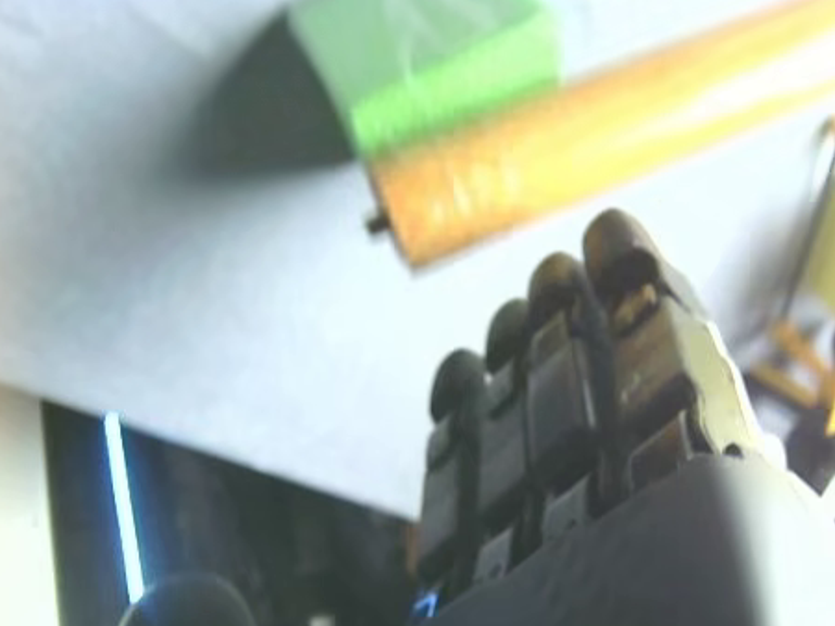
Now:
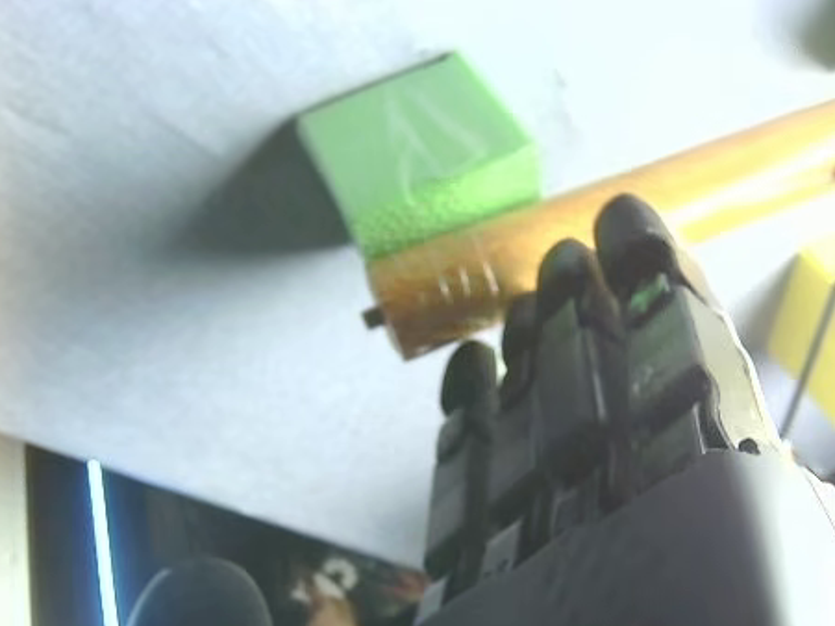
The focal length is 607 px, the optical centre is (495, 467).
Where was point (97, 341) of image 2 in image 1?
[91, 277]
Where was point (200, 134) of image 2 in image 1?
[184, 33]
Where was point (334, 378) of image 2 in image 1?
[344, 317]
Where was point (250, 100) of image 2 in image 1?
out of view
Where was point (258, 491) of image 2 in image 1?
[272, 442]
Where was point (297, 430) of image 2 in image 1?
[308, 375]
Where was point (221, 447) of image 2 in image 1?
[231, 394]
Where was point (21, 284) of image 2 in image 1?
[5, 213]
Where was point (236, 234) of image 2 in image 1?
[229, 151]
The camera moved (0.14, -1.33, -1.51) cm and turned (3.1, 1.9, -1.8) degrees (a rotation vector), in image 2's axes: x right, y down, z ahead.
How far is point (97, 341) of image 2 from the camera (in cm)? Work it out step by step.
In image 1: (91, 277)
Lens distortion: small
With the camera's turn undone = (91, 277) rotated by (-3.1, -1.9, 1.8) degrees = (74, 296)
Disparity in y = 296 - 341 = -45 px
Pixels from centre = 296 - 467 = -171 px
Depth = (focal length × move down - pixels from centre × move ahead) / disparity = (607 × (-1.33) - (-171) × (-1.51)) / (-45) = (-807.31 - 258.21) / (-45) = -1065.52 / (-45) = 23.7 cm
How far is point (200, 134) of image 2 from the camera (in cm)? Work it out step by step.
In image 1: (184, 33)
Lens distortion: small
With the camera's turn undone = (184, 33) rotated by (-3.1, -1.9, 1.8) degrees = (183, 65)
Disparity in y = 65 - 134 = -69 px
Pixels from centre = 65 - 467 = -402 px
Depth = (focal length × move down - pixels from centre × move ahead) / disparity = (607 × (-1.33) - (-402) × (-1.51)) / (-69) = (-807.31 - 607.02) / (-69) = -1414.33 / (-69) = 20.5 cm
